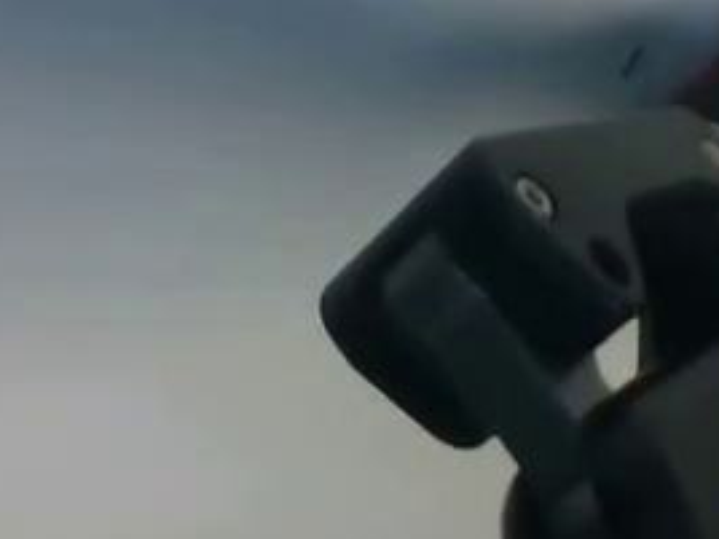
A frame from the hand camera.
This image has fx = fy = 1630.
[INFO] the point at [60, 49] depth from viewpoint (millimeters): 235
[INFO] camera depth of the point at [60, 250] (millimeters): 268
[INFO] the point at [25, 484] camera depth (millimeters): 319
[INFO] depth diff the point at [344, 170] - the point at [100, 25] (millimeters): 39
[INFO] nearer to lens (the point at [71, 261] / the point at [234, 459]): point at [71, 261]
